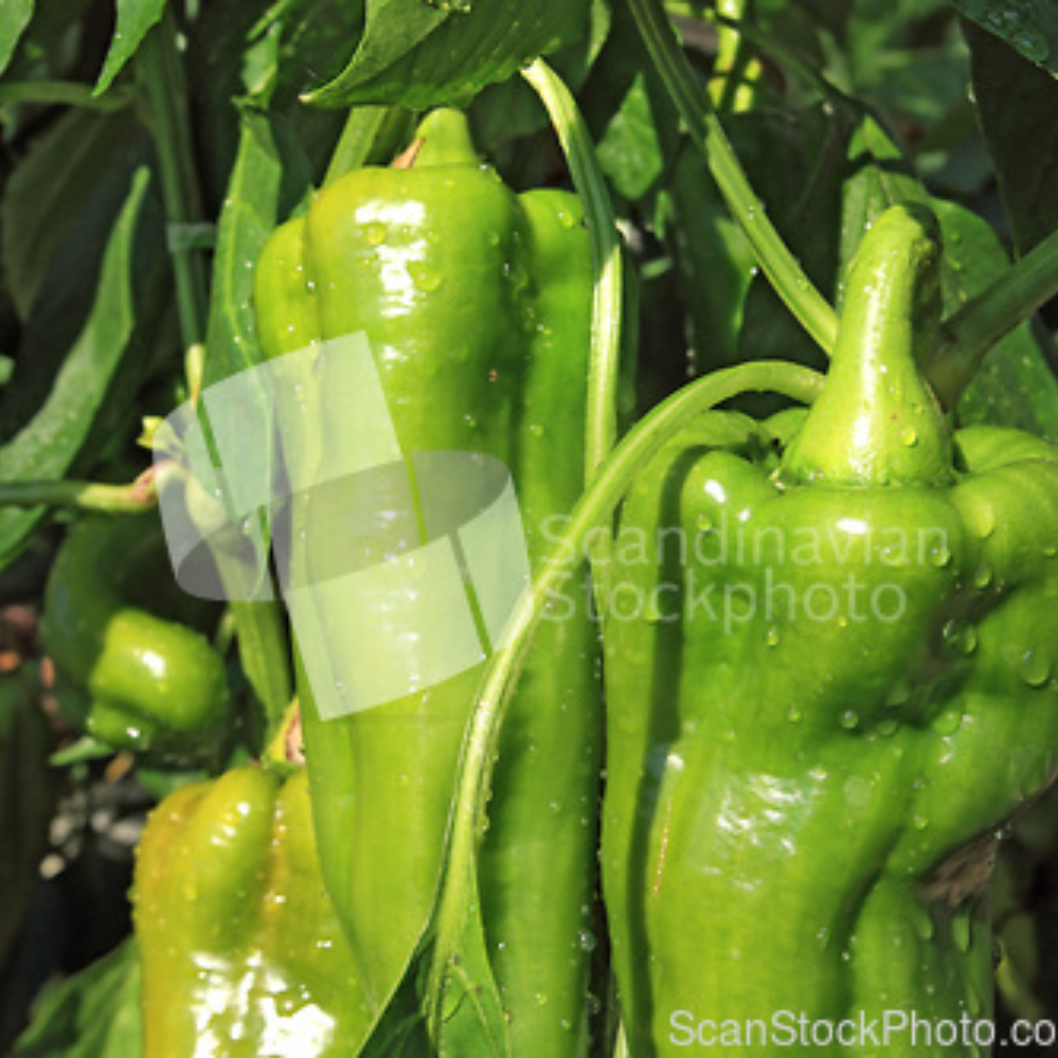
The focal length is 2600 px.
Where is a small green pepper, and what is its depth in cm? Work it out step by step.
Pixel: (834, 694)
Endpoints: (751, 1050), (929, 217)
Size in pixels = sqrt((929 - 751)**2 + (1050 - 217)**2) = 852 px
Physical size ~ 12.9 cm
Depth = focal length * physical size / size in pixels = 2600 * 12.9 / 852 = 39.4 cm
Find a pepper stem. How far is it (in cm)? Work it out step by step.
Pixel: (881, 366)
Endpoints: (862, 484), (910, 208)
Size in pixels = sqrt((910 - 862)**2 + (484 - 208)**2) = 280 px
Physical size ~ 4.2 cm
Depth = focal length * physical size / size in pixels = 2600 * 4.2 / 280 = 39.0 cm
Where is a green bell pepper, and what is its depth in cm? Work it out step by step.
Pixel: (516, 405)
Endpoints: (433, 112), (522, 1053)
Size in pixels = sqrt((522 - 433)**2 + (1053 - 112)**2) = 945 px
Physical size ~ 14.6 cm
Depth = focal length * physical size / size in pixels = 2600 * 14.6 / 945 = 40.2 cm
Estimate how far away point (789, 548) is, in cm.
38.4
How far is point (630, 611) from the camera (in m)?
0.404
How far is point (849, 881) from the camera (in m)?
0.395
